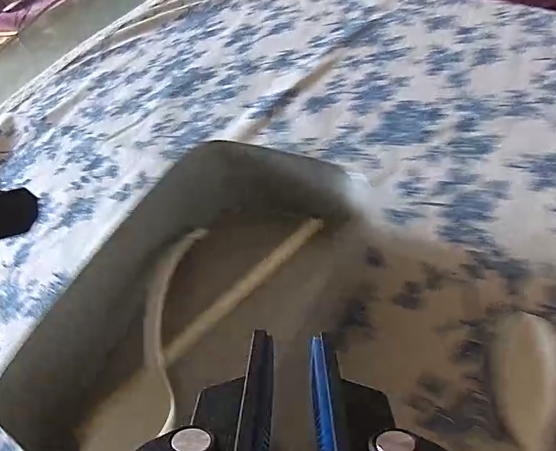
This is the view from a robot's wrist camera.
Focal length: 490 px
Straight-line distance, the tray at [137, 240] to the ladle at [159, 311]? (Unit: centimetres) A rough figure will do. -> 4 centimetres
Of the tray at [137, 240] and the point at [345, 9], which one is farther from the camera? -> the point at [345, 9]
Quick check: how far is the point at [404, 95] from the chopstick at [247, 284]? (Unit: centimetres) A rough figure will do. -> 22 centimetres
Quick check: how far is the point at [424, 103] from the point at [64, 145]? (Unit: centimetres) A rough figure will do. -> 33 centimetres
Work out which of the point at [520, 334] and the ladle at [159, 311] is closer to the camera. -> the point at [520, 334]
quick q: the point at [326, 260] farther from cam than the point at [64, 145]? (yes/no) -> no
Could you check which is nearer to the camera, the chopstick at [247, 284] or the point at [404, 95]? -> the chopstick at [247, 284]
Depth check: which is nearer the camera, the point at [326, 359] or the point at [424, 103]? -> the point at [326, 359]
